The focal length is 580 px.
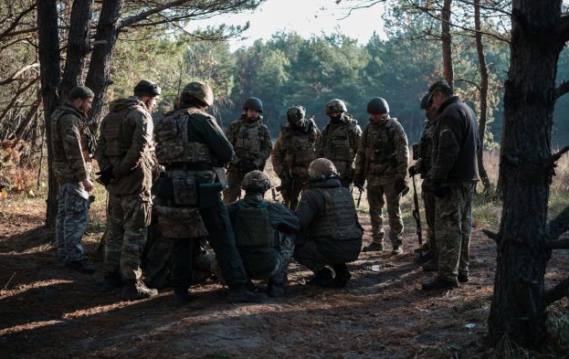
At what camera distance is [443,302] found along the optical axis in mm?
5722

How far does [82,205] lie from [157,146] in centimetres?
186

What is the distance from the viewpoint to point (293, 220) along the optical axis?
19.9 ft

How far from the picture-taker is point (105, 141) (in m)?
6.09

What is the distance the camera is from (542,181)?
12.6ft

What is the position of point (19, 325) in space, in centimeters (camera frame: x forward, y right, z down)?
(518, -238, 131)

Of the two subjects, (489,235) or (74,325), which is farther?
(74,325)

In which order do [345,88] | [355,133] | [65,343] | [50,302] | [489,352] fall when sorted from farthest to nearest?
[345,88] > [355,133] > [50,302] > [65,343] > [489,352]

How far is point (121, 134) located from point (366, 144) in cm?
370

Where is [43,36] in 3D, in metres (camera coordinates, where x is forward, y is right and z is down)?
(8.32, -3.49, -2.07)

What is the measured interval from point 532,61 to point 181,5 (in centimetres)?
749

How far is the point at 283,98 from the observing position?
6141 centimetres

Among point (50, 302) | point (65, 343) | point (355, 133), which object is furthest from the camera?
point (355, 133)

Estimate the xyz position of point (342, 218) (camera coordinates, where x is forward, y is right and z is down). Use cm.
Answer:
(627, 62, 43)

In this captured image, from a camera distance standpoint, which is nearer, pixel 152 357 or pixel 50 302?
pixel 152 357

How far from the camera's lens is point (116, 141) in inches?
237

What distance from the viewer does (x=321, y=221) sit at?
20.7 ft

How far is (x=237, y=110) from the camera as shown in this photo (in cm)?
6349

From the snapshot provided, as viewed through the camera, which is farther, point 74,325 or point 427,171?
point 427,171

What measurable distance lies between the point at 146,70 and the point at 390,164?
9.75m

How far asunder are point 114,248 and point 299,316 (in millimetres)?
2320

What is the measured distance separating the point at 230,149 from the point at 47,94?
425cm

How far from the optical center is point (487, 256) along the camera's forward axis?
319 inches
